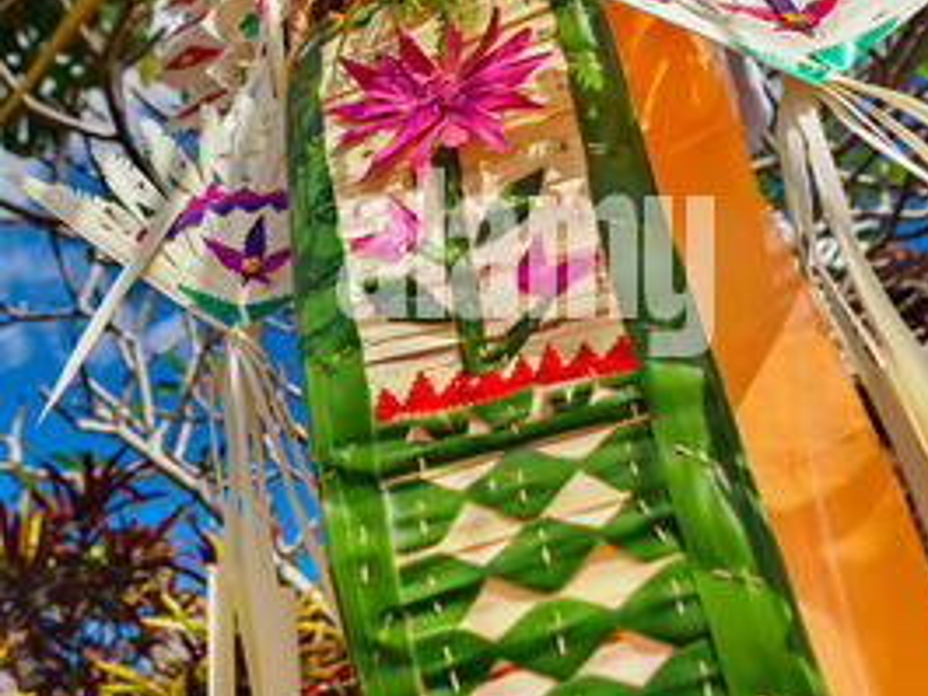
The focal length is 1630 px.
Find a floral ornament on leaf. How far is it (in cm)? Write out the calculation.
Pixel: (439, 96)
Endpoints: (341, 138), (544, 57)
Span in pixels = √((544 - 341)² + (138 - 57)²) = 219 px
Real span ≈ 13.5 cm
Depth = focal length · real span / span in pixels = 1630 · 13.5 / 219 = 100.5 cm
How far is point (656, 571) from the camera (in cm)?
86.8
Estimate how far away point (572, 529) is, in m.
0.887
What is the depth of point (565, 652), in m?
0.861
